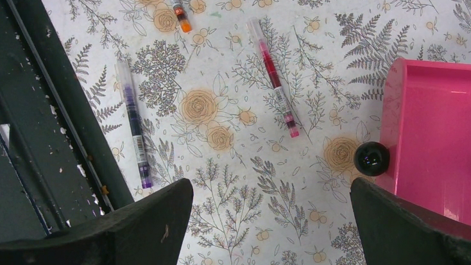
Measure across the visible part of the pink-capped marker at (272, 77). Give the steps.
Real size ≈ 14.1 cm
Edge pixels: (251, 19), (294, 136)
Size in pixels = √((294 - 251)² + (136 - 19)²) = 125 px
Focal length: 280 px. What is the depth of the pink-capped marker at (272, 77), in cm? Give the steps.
Distance from the camera = focal length · real size / size in pixels = 280 · 14.1 / 125 = 31.6 cm
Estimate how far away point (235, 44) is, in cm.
31.6
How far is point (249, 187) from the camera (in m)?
0.313
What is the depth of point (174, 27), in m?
0.312
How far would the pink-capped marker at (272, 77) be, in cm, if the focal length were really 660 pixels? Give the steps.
Distance from the camera = focal length · real size / size in pixels = 660 · 14.1 / 125 = 74.4 cm
